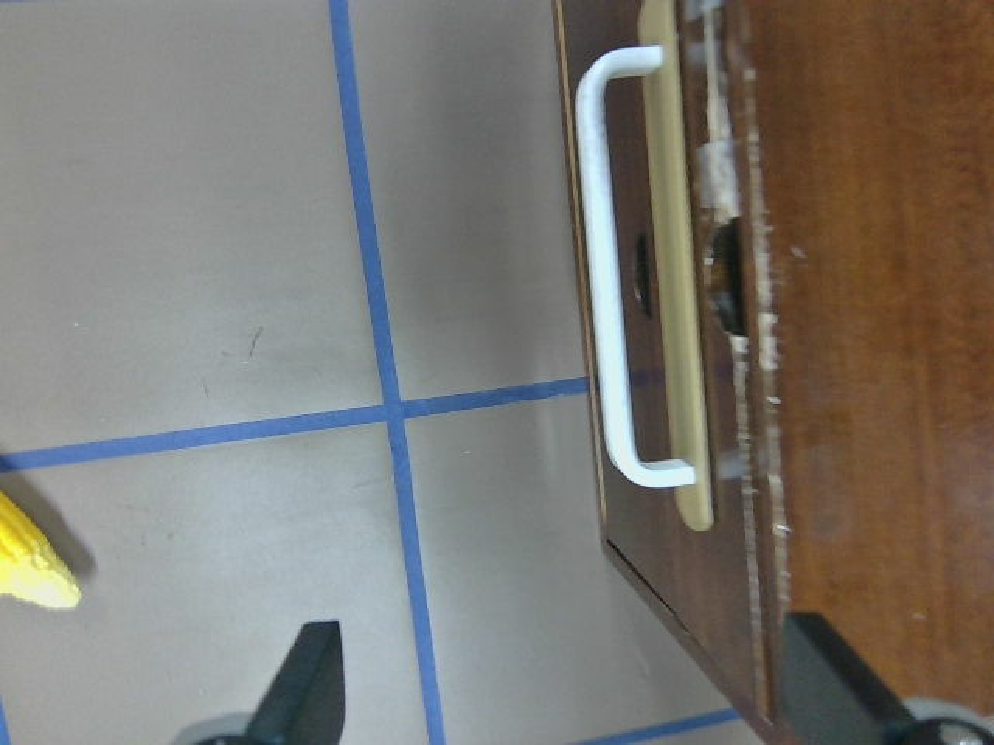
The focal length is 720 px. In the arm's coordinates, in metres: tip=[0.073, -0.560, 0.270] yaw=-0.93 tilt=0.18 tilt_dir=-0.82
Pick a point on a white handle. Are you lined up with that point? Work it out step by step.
White handle: at (637, 61)
Going straight down, the gripper lands at: (443, 431)
Gap right in the image ≈ 0.062 m
Gap up in the image ≈ 0.162 m
Image right, in the arm's axes = (cos(yaw), sin(yaw)) = (cos(-0.93), sin(-0.93)) = (0.598, -0.802)
Image up, in the arm's axes = (-sin(yaw), cos(yaw)) = (0.802, 0.598)
Move = gap right × image right + gap up × image up = 0.062 × (0.598, -0.802) + 0.162 × (0.802, 0.598) = (0.167, 0.047) m
Goal = tip + move = (0.073, -0.560) + (0.167, 0.047) = (0.240, -0.513) m
Length of the move = √(0.167² + 0.047²) = 0.173 m
Lined up (within 0.02 m)? 0.173 ≥ 0.02, so no
